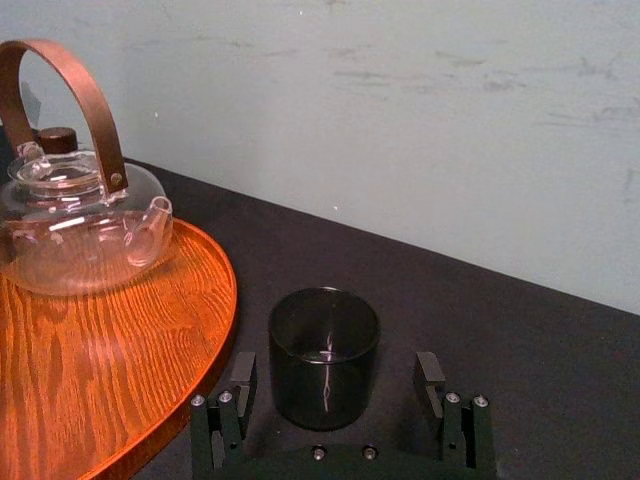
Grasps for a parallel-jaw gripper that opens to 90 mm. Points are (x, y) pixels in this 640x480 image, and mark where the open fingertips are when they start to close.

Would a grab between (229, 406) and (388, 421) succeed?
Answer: No

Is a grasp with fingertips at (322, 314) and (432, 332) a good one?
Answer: No

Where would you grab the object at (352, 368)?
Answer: [[253, 351], [391, 361]]

